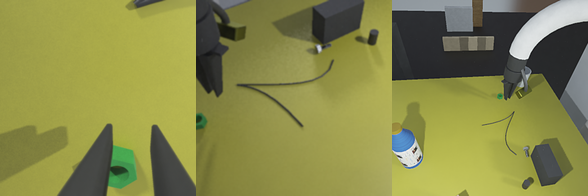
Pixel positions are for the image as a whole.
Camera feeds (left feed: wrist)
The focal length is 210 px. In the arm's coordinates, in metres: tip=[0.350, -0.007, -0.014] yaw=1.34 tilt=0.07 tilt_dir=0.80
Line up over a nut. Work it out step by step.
Nut: at (121, 173)
Going straight down, the gripper lands at: (129, 99)
Offset right in the image ≈ -0.005 m
Offset up in the image ≈ -0.058 m
Image right, in the arm's axes = (cos(yaw), sin(yaw)) = (cos(1.34), sin(1.34)) = (0.229, 0.973)
Image up, in the arm's axes = (-sin(yaw), cos(yaw)) = (-0.973, 0.229)
Move = offset right * image right + offset up * image up = -0.005 * (0.229, 0.973) + (-0.058) * (-0.973, 0.229) = (0.055, -0.018) m
New position = tip + move = (0.350, -0.007) + (0.055, -0.018) = (0.405, -0.025) m
Distance to move = sqrt(0.055^2 + (-0.018)^2) = 0.058 m
Lined up already (within 0.02 m)? 0.058 >= 0.02, so no
